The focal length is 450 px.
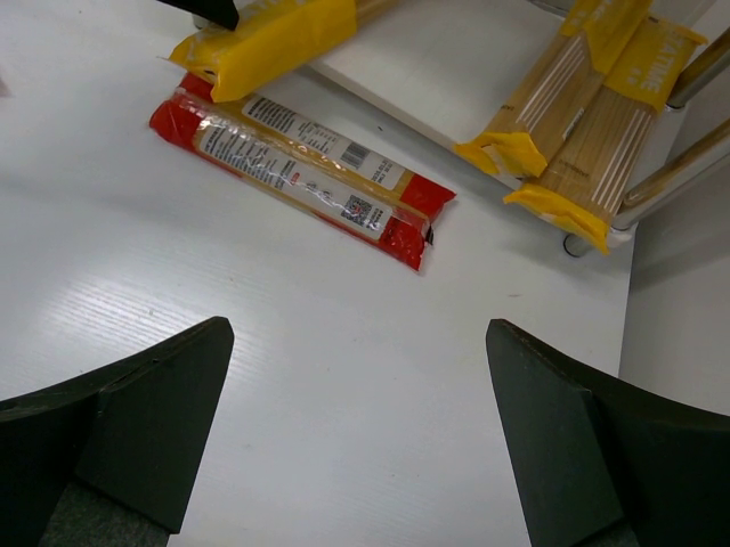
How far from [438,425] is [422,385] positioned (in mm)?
36

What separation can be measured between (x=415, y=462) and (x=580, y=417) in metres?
0.320

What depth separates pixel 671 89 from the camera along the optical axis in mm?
409

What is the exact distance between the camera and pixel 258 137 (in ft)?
1.378

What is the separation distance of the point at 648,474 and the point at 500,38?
465 millimetres

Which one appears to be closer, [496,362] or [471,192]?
[496,362]

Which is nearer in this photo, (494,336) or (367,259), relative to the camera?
(494,336)

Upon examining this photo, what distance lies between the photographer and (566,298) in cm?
43.5

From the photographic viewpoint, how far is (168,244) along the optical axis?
404 millimetres

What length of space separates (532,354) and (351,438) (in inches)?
11.64

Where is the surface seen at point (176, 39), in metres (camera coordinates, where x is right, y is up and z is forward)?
(-0.213, 0.247, 0.474)

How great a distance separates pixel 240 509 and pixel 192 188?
0.284 meters

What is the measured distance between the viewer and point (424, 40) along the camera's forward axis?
0.426 metres

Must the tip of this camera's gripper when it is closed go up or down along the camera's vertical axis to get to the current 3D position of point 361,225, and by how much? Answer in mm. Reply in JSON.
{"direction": "up", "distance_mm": 61}

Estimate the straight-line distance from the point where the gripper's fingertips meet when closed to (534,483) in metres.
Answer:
0.069

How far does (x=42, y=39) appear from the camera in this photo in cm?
45.4

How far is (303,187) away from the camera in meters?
0.412

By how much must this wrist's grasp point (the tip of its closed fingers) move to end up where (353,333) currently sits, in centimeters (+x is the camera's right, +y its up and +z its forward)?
(-1.4, -3.7, 25.0)

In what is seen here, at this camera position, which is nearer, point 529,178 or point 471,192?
point 529,178

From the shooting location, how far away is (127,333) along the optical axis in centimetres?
37.7

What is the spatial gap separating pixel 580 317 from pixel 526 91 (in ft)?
0.712

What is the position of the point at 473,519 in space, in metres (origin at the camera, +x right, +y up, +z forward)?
(0.081, -0.204, 0.364)

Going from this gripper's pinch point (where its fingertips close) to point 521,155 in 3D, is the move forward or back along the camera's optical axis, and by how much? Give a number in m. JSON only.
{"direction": "forward", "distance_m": 0.187}

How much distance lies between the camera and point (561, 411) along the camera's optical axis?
0.296 ft

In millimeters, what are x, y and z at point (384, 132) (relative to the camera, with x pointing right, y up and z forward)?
(10, 144, 468)

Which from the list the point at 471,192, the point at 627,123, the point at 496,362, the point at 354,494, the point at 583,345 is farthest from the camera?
the point at 471,192

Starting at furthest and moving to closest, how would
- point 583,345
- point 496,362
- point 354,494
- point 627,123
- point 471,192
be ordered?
point 471,192
point 583,345
point 627,123
point 354,494
point 496,362
